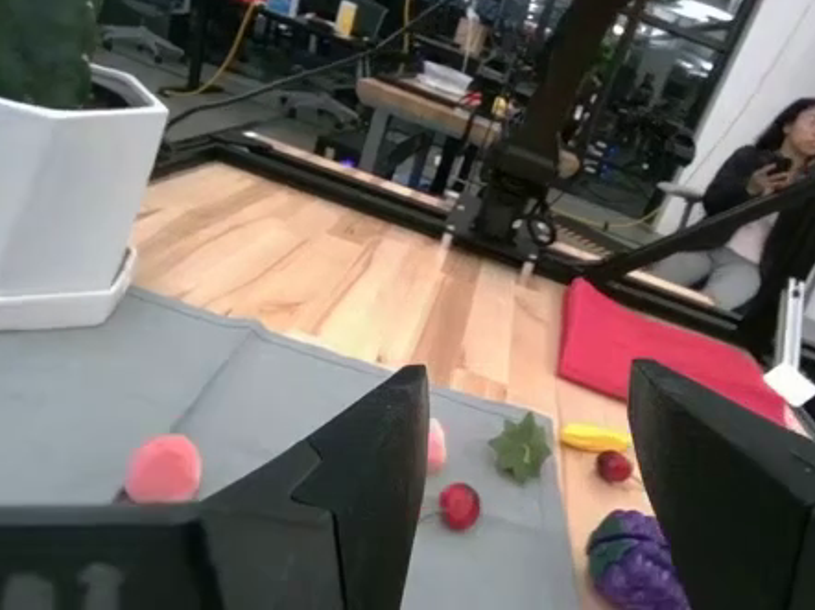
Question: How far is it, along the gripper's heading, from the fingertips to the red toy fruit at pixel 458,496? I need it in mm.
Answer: The forward distance from the fingertips along the approach axis to the red toy fruit at pixel 458,496 is 172 mm.

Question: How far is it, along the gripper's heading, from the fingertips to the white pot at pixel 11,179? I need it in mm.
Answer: The forward distance from the fingertips along the approach axis to the white pot at pixel 11,179 is 207 mm.

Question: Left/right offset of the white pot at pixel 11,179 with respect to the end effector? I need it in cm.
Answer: For the fingers to line up with the white pot at pixel 11,179, the hand should shift 24.7 cm left.

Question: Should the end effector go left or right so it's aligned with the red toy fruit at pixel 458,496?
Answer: The lateral correction needed for the red toy fruit at pixel 458,496 is to the left.

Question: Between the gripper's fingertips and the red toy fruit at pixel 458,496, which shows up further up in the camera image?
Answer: The gripper's fingertips are further up in the camera image.

